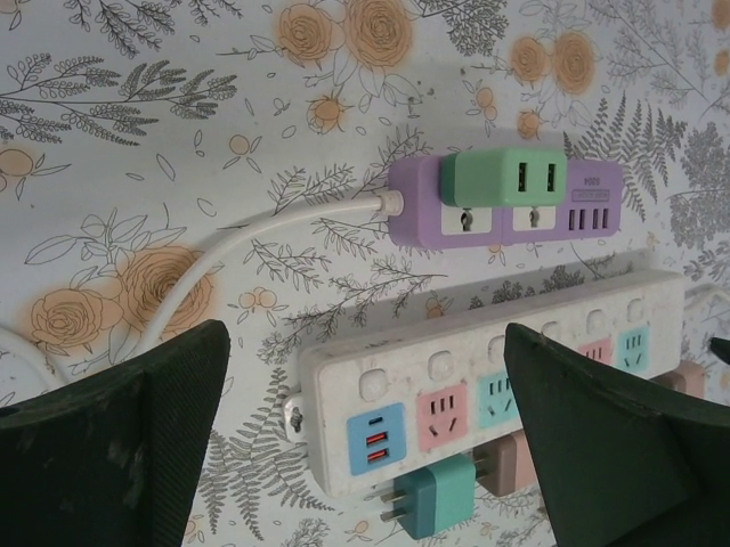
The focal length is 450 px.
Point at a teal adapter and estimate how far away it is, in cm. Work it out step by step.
Position in the image: (431, 504)
Edges: (392, 515), (474, 483)
Size in the image = √((474 - 392)² + (515 - 483)²) = 88 px
True size ≈ 5.6 cm
Depth = focal length × true size / size in the image = 450 × 5.6 / 88 = 28.6 cm
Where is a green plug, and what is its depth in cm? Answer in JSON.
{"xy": [503, 179], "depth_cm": 18.9}
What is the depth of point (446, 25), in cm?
25.3
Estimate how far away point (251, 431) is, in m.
0.238
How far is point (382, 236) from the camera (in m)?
0.255
